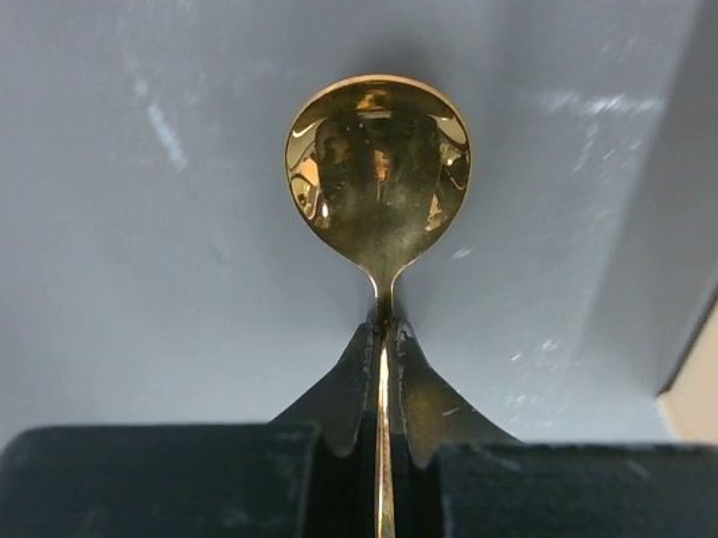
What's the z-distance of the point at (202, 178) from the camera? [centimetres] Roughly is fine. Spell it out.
Thirteen centimetres
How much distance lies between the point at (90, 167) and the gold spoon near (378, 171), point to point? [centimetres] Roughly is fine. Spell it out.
Seven centimetres
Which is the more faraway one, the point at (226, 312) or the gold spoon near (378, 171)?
The point at (226, 312)
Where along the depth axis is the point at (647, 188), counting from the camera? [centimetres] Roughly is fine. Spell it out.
Twelve centimetres
